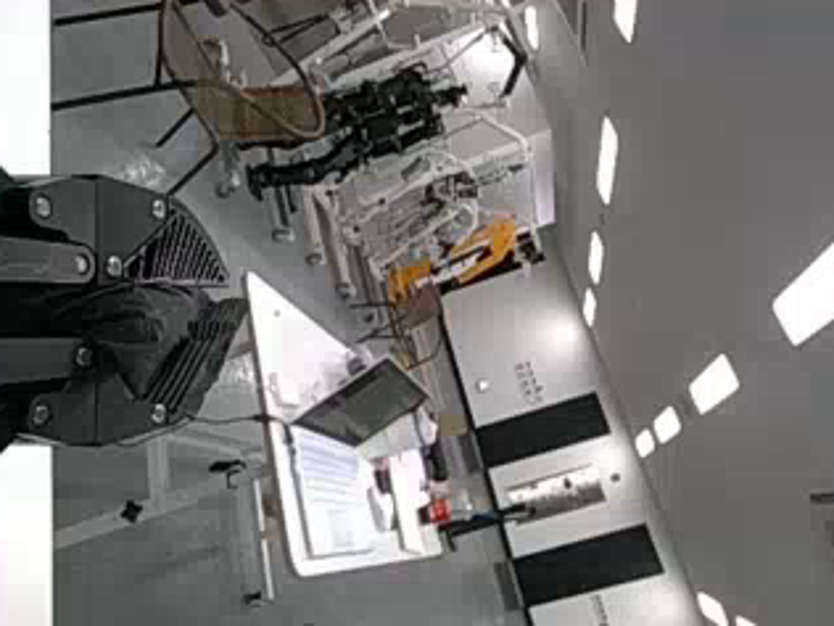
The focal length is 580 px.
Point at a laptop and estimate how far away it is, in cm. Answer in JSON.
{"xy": [381, 394], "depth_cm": 123.2}
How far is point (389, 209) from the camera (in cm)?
537.6
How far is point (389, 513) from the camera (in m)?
1.51
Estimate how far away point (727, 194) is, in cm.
365.7
